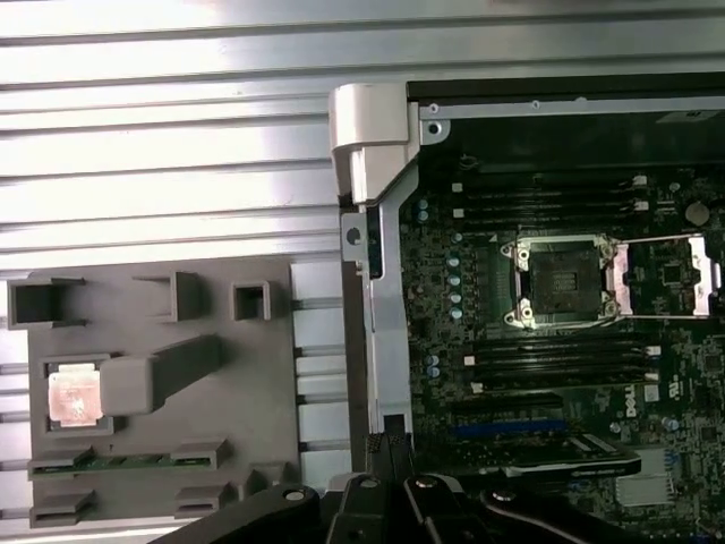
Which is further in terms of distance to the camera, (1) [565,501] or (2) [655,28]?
(2) [655,28]

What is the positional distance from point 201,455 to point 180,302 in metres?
0.120

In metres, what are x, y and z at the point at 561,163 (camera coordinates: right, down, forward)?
(0.155, -0.089, 0.346)

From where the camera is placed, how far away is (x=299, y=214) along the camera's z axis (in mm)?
382

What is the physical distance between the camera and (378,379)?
21.0 centimetres

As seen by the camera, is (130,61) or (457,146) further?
(130,61)

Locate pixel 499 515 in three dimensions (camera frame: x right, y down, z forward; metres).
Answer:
(0.032, 0.055, 0.103)

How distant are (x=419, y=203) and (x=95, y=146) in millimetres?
280

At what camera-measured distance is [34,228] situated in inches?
14.92

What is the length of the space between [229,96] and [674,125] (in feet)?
1.070

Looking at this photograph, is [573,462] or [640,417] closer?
[573,462]

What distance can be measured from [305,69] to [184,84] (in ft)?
0.344

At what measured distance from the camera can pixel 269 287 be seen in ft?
1.108

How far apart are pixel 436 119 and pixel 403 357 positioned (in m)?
0.115

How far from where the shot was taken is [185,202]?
0.381m

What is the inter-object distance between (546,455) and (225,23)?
1.399 feet

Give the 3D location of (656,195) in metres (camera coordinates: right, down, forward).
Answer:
(0.247, -0.069, 0.371)

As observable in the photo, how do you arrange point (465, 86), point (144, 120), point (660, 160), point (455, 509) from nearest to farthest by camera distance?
point (455, 509)
point (465, 86)
point (660, 160)
point (144, 120)

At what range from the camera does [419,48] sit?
0.385 metres

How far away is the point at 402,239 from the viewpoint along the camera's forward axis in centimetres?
36.5

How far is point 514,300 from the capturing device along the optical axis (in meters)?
0.364

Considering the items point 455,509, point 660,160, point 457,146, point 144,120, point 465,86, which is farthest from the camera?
point 144,120

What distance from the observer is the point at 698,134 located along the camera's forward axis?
0.276 m
